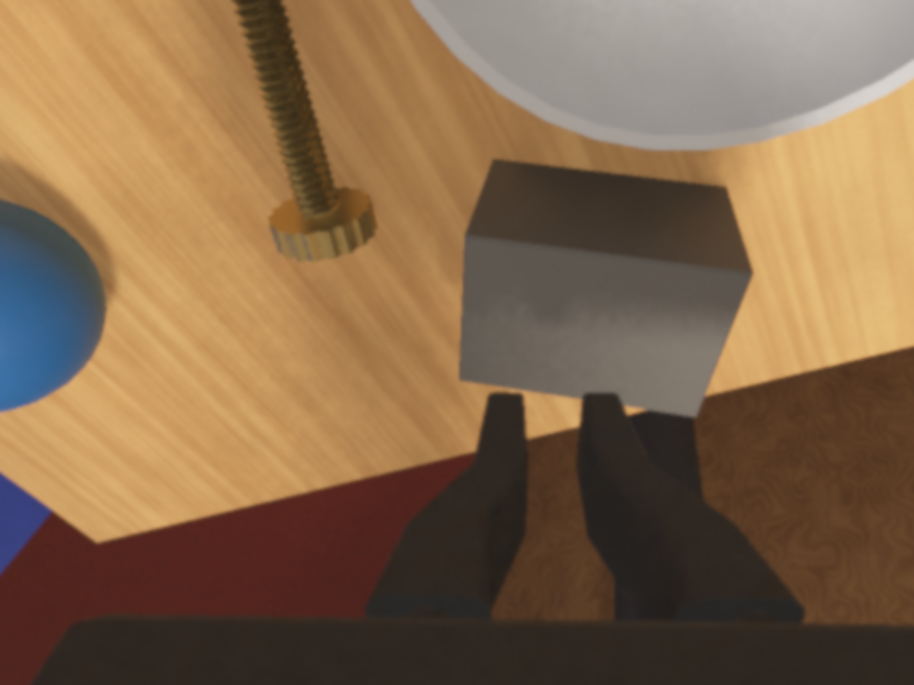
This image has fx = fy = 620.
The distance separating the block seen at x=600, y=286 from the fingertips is 41 mm.
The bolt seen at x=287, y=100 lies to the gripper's left.
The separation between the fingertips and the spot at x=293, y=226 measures 94 mm.
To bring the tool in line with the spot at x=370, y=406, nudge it left.
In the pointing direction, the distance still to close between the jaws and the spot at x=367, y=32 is 82 mm.
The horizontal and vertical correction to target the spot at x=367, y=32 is 43 mm left and 59 mm up.
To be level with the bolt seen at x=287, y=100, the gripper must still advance 69 mm.
